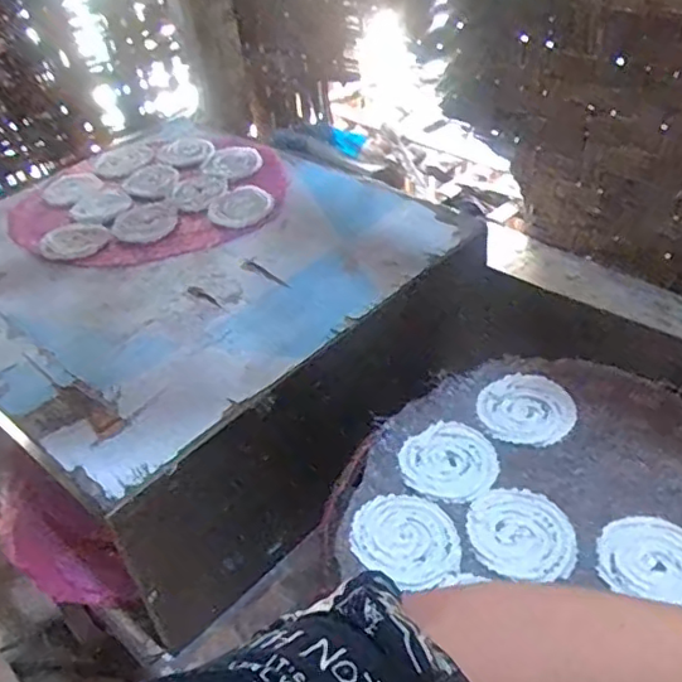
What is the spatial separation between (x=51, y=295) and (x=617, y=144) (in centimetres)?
70.0

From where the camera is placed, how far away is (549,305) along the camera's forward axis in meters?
0.732

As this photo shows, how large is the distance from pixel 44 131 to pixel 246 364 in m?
0.760

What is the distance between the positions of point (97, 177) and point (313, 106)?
1.518 feet

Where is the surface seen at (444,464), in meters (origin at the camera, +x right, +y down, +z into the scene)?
(0.087, 0.104, 0.593)

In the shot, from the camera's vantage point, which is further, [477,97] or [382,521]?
[477,97]

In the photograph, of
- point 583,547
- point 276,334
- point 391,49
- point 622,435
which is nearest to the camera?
point 583,547

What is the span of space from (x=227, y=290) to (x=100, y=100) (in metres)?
0.651

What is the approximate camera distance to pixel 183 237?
2.832 feet

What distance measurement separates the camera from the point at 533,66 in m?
0.920

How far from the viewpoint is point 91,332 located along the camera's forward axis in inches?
28.08

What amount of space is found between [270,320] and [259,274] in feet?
0.272

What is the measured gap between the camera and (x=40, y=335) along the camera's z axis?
718mm

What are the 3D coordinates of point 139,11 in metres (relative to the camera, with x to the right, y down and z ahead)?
(-0.345, -0.563, 1.206)

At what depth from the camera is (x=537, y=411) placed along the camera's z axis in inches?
24.77

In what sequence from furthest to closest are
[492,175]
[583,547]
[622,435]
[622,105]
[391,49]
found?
[391,49], [492,175], [622,105], [622,435], [583,547]

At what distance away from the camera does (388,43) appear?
1383 mm

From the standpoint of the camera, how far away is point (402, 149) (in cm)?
122.1

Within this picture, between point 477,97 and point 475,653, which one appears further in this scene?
point 477,97

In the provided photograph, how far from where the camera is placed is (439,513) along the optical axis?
1.825ft

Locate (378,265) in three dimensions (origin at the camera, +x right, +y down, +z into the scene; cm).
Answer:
(4.2, -8.4, 78.2)

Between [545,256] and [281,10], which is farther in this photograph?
[281,10]

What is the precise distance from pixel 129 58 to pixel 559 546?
1.093 metres
